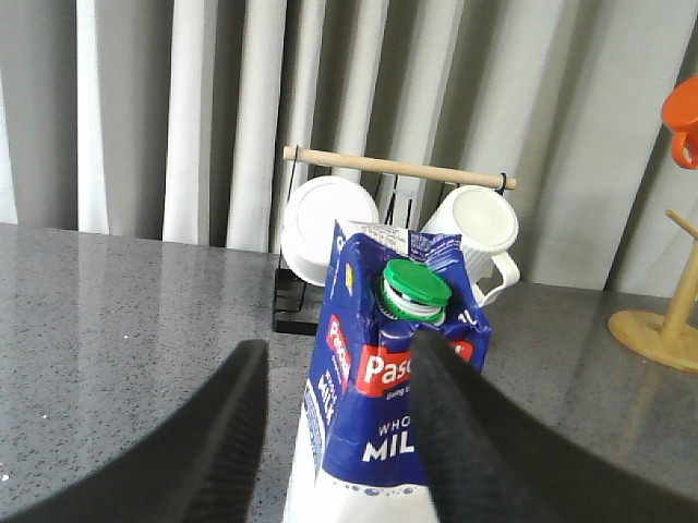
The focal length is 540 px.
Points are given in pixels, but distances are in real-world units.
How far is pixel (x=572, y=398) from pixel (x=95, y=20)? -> 25.0 inches
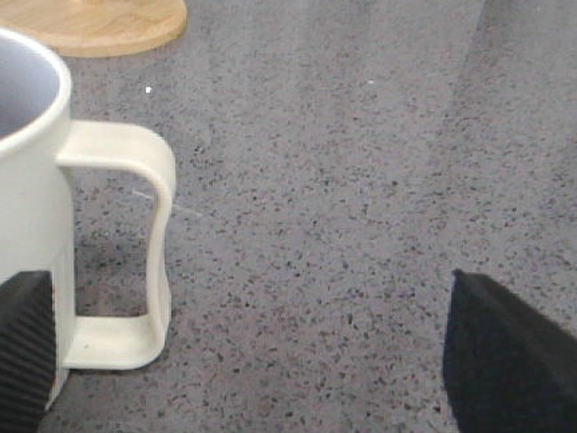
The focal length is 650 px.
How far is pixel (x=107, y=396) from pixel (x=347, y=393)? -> 2.9 inches
